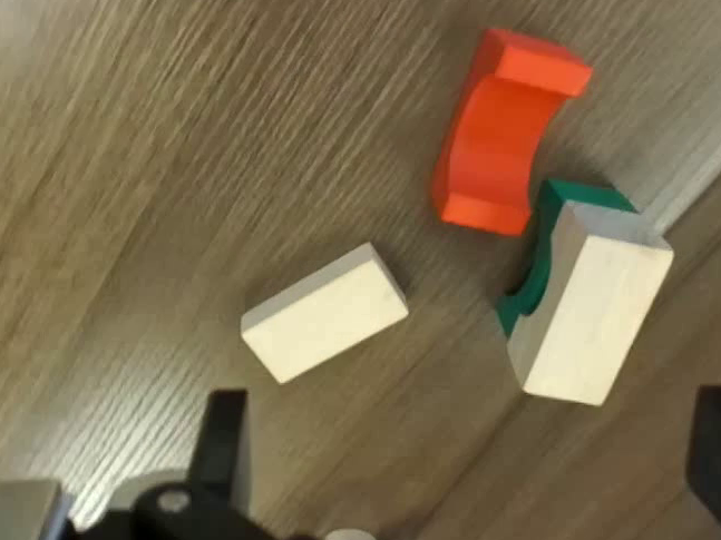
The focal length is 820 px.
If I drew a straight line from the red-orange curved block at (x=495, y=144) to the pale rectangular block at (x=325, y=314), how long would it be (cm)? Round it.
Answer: 9cm
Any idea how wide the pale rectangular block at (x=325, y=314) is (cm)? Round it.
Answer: 3cm
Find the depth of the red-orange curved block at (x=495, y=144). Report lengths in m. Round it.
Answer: 0.28m
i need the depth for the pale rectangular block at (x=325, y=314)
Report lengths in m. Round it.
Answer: 0.31m
